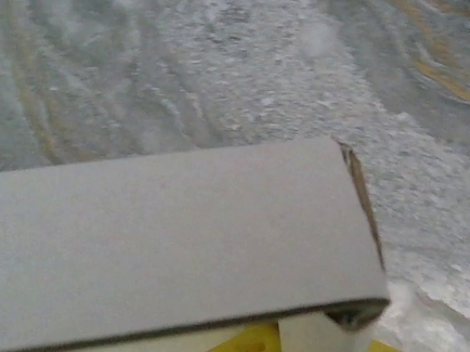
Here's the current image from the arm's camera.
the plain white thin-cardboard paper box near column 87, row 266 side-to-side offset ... Left 23 mm
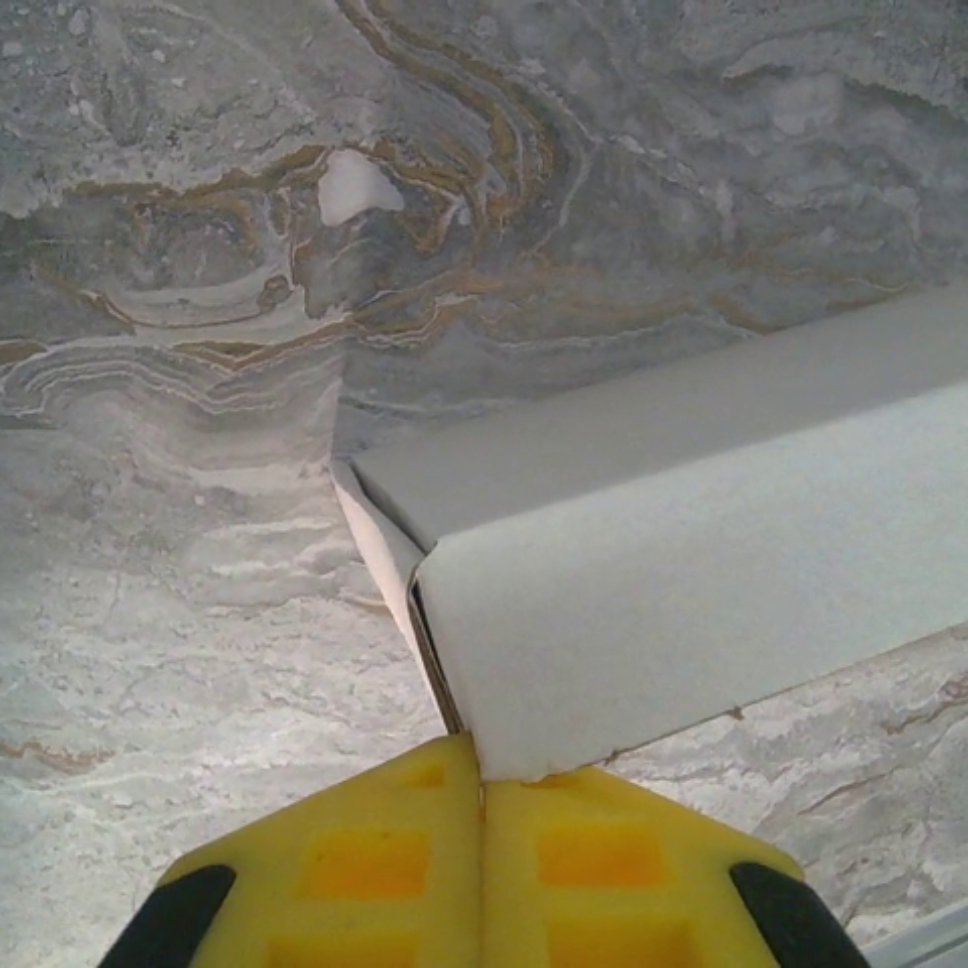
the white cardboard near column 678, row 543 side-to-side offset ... Right 22 mm
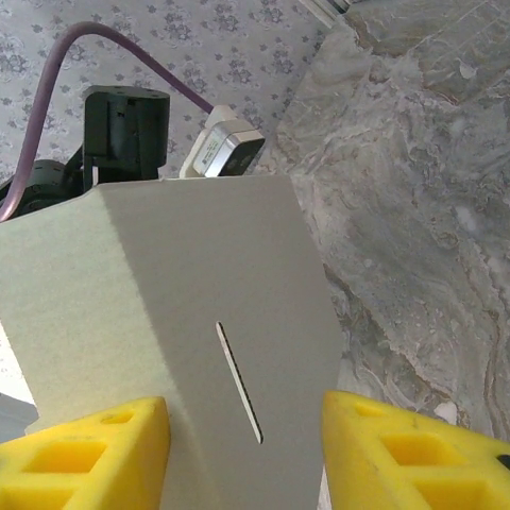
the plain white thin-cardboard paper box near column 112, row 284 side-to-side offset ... Left 29 mm
